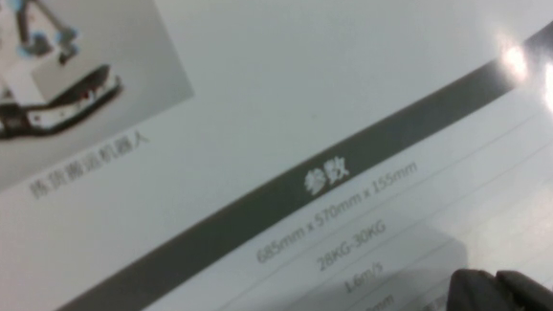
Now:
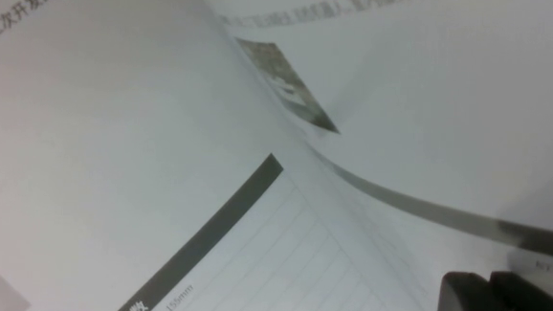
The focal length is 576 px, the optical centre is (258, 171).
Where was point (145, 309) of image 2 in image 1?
[345, 174]
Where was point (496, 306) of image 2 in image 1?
on the gripper
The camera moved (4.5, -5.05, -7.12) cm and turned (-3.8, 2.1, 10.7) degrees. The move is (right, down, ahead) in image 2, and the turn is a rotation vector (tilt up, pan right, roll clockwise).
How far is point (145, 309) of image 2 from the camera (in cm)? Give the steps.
In image 1: (345, 174)
Lens distortion: small
Corrected for the turn = (345, 174) rotated by (3.8, -2.1, -10.7) degrees = (319, 122)
Parallax in y = 122 - 309 = -187 px
Pixels from centre = 122 - 171 = -49 px
Depth = (focal length * move down - pixels from centre * move ahead) / parallax = (576 * (-5.05) - (-49) * (-7.12)) / (-187) = (-2908.8 - 348.88) / (-187) = -3257.68 / (-187) = 17.4 cm
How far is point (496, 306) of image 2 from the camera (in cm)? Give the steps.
In image 1: it moves with the camera, so can't triangulate
Estimated depth: about 9.4 cm
